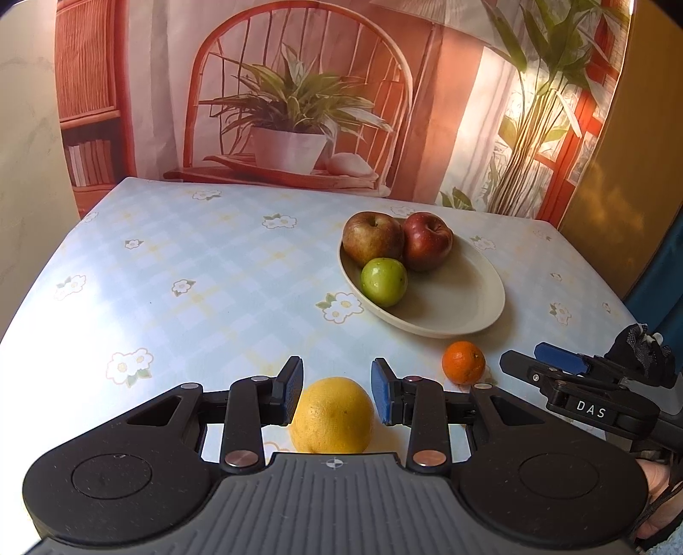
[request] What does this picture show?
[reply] A black gripper reaches toward a round yellow fruit on a flowered tablecloth, with a small orange fruit and a plate of other fruit nearby and a printed backdrop of a chair and plants behind.
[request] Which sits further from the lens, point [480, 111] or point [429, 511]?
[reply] Point [480, 111]
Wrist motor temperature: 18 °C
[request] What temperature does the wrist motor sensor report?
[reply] The wrist motor sensor reports 18 °C.
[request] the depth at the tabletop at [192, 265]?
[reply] Approximately 12.8 inches
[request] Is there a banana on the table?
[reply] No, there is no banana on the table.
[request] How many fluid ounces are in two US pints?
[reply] There are 32 US fluid ounces in two US pints.
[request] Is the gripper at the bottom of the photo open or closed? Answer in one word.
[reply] Open
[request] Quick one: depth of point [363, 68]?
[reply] Approximately 17.8 inches
